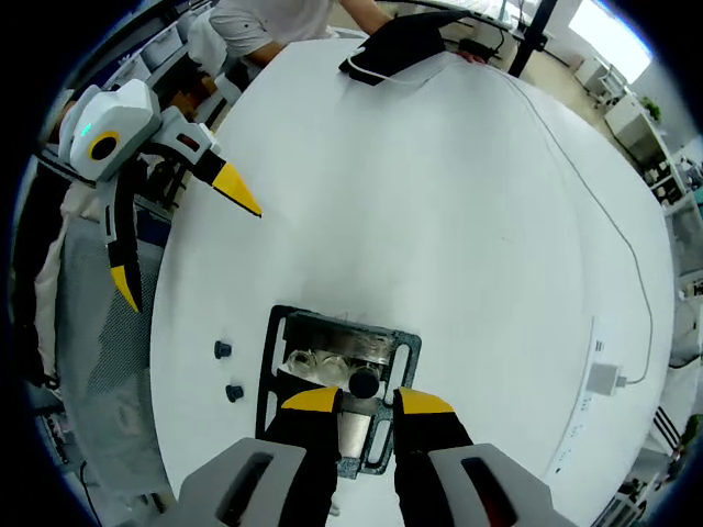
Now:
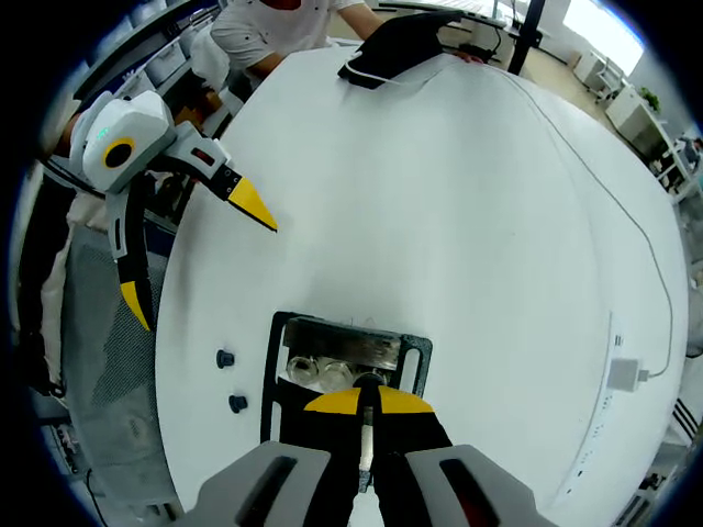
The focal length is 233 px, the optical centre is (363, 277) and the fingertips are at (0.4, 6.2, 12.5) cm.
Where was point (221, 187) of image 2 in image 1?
[205, 172]
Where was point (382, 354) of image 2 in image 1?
[376, 349]
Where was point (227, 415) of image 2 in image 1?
[224, 404]
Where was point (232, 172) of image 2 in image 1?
[216, 158]
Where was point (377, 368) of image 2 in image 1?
[370, 362]
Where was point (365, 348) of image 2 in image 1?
[360, 343]
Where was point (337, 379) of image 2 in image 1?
[334, 372]
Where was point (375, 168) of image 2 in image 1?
[370, 165]
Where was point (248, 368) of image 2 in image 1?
[245, 359]
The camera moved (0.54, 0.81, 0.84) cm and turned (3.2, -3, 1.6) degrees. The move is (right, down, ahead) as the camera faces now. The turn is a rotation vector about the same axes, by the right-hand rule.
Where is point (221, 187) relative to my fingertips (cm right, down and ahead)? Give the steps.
Same point in image 1: (205, 172)
Lens distortion: too large to triangulate
Depth by eye ≈ 14.1 cm
Right of the camera ≈ -10.7 cm
Down from the camera ≈ -6.8 cm
Offset = (right, down, depth) - fingertips = (-10.7, -6.8, 14.1) - (0.4, 6.2, 12.5) = (-11.1, -13.0, 1.6) cm
Between the fingers? no
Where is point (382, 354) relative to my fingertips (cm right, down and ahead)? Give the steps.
Same point in image 1: (376, 349)
Lens distortion: small
Without the rotation = (376, 349) rotated by (-3.2, 3, -1.6) degrees = (391, 363)
Shift in x = 391 - 382 = 9 px, too small to triangulate
Depth by eye ≈ 14.3 cm
Right of the camera ≈ 1.2 cm
Down from the camera ≈ 4.9 cm
Offset = (right, down, depth) - fingertips = (1.2, 4.9, 14.3) - (0.4, 6.2, 12.5) = (0.8, -1.3, 1.8) cm
Between the fingers? no
